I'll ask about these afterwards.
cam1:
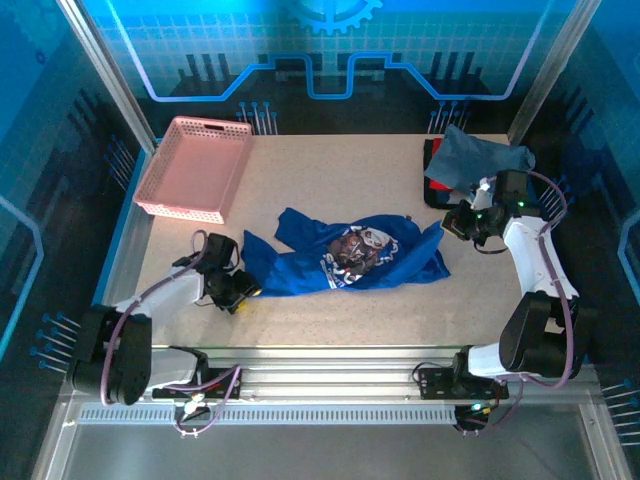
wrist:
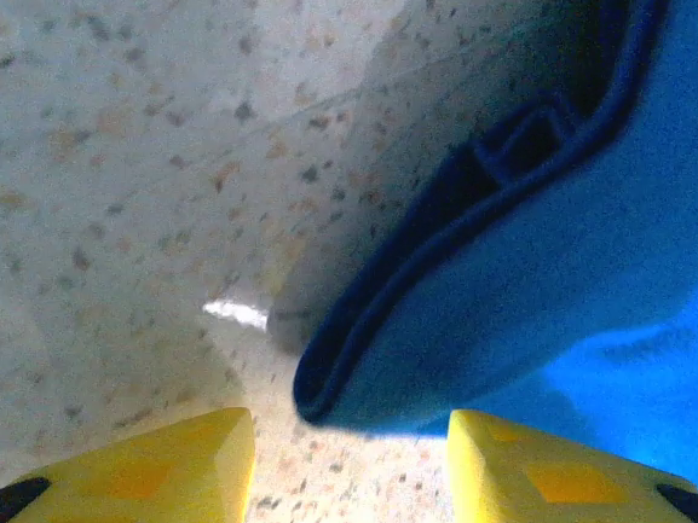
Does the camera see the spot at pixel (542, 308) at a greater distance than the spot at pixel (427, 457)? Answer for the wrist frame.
no

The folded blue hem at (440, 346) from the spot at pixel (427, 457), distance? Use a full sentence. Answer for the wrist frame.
Measured in 3D, the distance from the folded blue hem at (440, 346) to the spot at pixel (427, 457) is 5.1 centimetres.

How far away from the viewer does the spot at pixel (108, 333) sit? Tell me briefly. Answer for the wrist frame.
The spot at pixel (108, 333) sits 7.5 centimetres from the camera.

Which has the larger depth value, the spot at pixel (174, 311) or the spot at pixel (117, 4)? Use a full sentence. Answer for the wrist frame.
Checking the spot at pixel (174, 311) against the spot at pixel (117, 4), the farther from the camera turns out to be the spot at pixel (174, 311).

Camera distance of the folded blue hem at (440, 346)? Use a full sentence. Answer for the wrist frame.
The folded blue hem at (440, 346) sits 8.7 centimetres from the camera.

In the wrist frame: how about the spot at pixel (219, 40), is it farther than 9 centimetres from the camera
no

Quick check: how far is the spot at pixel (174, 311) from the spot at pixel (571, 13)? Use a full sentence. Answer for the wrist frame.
The spot at pixel (174, 311) and the spot at pixel (571, 13) are 8.2 centimetres apart.

